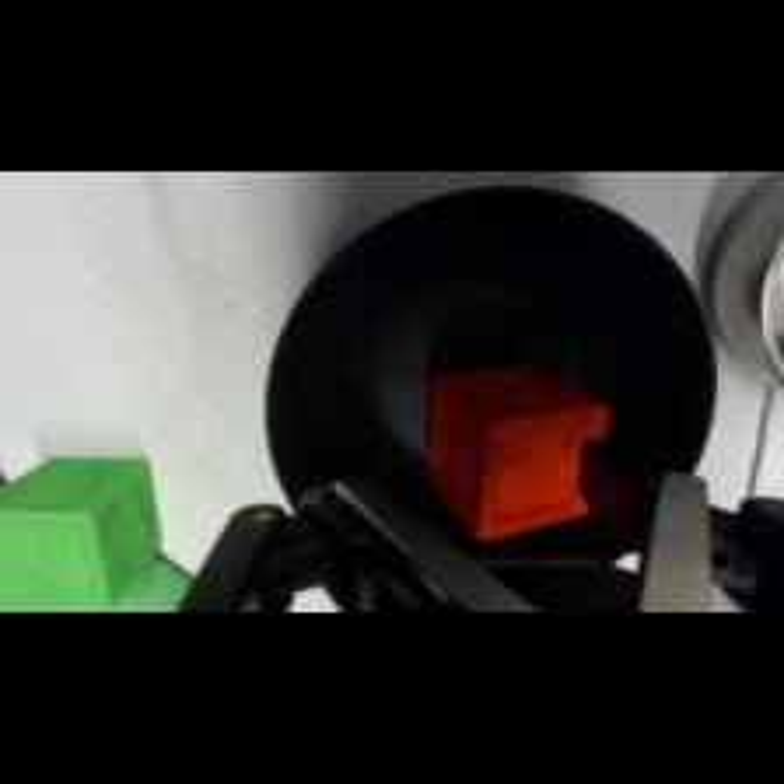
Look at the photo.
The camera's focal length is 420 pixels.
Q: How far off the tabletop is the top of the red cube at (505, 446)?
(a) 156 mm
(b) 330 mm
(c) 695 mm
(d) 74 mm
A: d
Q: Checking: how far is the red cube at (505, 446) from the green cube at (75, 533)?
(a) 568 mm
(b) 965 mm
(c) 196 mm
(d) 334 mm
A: c
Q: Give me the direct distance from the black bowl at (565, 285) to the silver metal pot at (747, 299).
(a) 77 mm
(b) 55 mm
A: a
